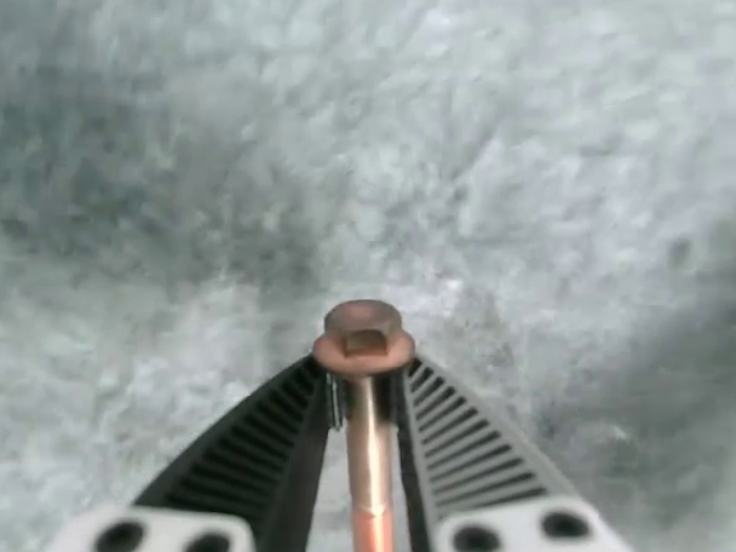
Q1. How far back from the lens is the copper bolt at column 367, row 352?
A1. Around 11.6 centimetres.

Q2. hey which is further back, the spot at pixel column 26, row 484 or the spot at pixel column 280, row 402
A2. The spot at pixel column 26, row 484.

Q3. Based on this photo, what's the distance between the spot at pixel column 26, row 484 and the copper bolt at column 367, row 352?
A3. Around 10.3 centimetres.

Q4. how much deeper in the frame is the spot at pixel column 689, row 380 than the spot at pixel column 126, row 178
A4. Around 3.0 centimetres.

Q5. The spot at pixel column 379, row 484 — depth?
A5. Around 12.3 centimetres.

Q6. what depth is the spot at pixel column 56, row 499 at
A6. Around 14.6 centimetres.

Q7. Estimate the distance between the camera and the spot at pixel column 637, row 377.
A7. Around 16.7 centimetres.

